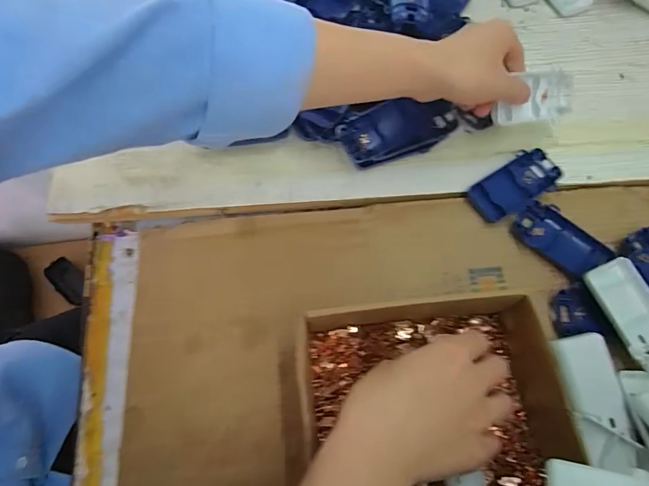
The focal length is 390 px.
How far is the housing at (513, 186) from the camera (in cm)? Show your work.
Edges: (476, 212), (552, 161)
True size ≈ 9.5 cm
Size in pixels = √((552 − 476)² + (212 − 161)²) = 92 px
Depth = focal length × true size ÷ size in pixels = 390 × 9.5 ÷ 92 = 40.3 cm
